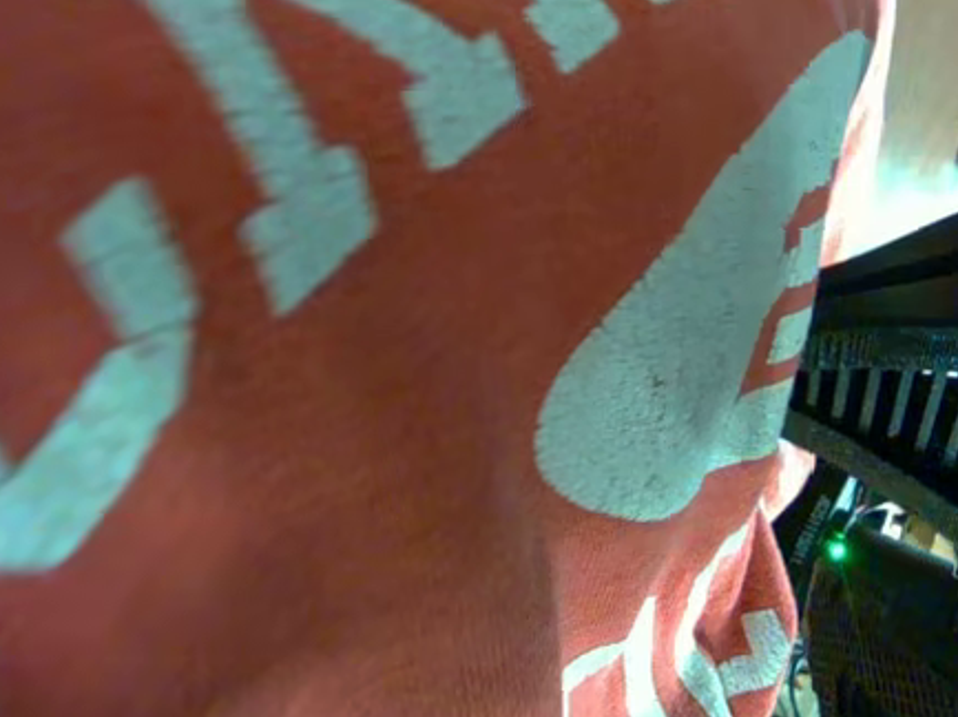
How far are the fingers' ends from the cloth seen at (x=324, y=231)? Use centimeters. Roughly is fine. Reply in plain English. The separation between the fingertips and the cloth seen at (x=324, y=231) measures 6 centimeters.
